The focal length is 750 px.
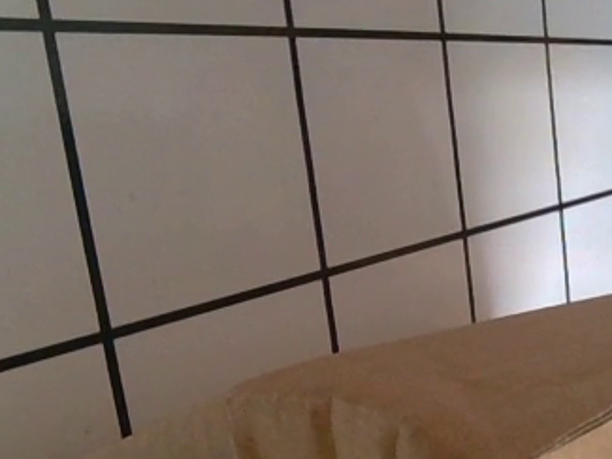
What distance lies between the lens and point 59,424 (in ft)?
0.80

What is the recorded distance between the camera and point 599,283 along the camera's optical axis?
481 millimetres

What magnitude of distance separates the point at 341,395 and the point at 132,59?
19.2 cm

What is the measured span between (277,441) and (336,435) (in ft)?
0.04

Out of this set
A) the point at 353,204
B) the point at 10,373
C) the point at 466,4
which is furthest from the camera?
the point at 466,4

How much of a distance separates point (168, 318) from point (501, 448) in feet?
0.66

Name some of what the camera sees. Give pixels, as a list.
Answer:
- box (580,390)

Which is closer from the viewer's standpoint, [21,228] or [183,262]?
[21,228]

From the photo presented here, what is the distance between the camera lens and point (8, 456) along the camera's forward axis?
232 millimetres

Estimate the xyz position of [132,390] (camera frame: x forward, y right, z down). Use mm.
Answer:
(260, -59, 55)

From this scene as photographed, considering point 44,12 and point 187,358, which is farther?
point 187,358

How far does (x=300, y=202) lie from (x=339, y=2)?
0.293 ft

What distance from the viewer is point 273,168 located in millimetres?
302

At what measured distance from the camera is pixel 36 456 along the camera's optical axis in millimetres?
238

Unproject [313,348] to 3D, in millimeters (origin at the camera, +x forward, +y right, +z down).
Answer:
(313, 4, 51)

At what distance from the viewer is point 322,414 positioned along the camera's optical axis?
0.10 m

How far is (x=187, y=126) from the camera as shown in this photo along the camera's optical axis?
277 millimetres

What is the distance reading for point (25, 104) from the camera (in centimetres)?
24.0
